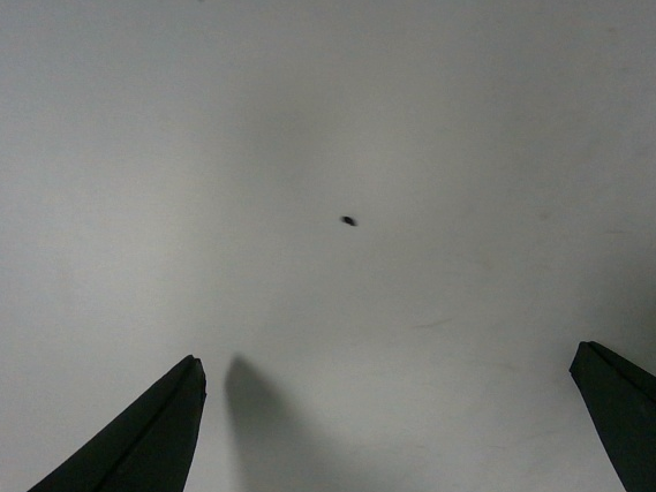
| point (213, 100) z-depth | 10.7 centimetres |
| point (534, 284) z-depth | 10.1 centimetres |
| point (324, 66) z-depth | 10.5 centimetres |
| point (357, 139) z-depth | 10.4 centimetres |
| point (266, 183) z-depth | 10.6 centimetres |
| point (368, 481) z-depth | 10.2 centimetres |
